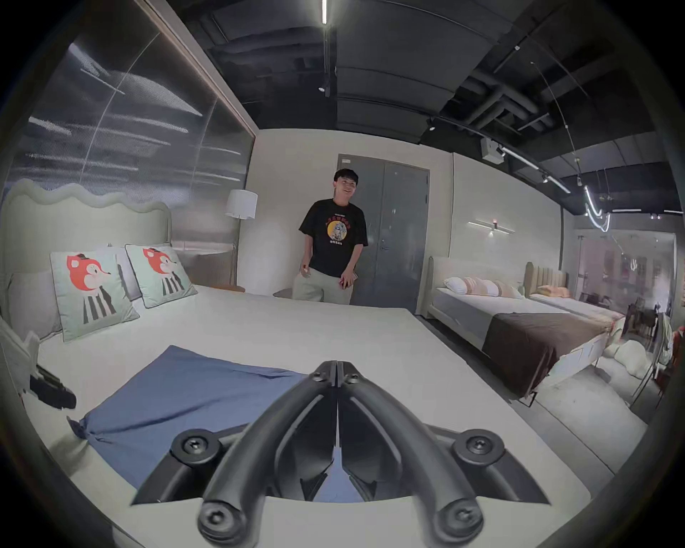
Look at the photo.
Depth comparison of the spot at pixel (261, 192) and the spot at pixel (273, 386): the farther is the spot at pixel (261, 192).
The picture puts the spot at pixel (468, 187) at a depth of two hundred seventy-nine centimetres.
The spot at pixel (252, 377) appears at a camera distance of forty-six centimetres.
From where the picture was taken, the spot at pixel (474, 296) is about two hundred twenty-four centimetres away.
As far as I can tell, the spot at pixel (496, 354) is one hundred twenty-seven centimetres from the camera.
